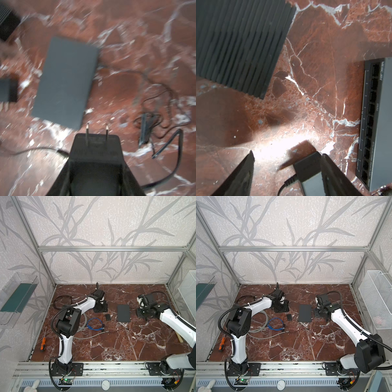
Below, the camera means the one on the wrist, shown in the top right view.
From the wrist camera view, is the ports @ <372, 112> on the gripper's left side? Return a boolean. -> false
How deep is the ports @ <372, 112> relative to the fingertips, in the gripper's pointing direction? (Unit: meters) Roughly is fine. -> 0.05 meters
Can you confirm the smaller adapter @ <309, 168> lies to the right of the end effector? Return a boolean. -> true
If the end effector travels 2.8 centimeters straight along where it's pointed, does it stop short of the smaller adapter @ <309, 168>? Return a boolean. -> false
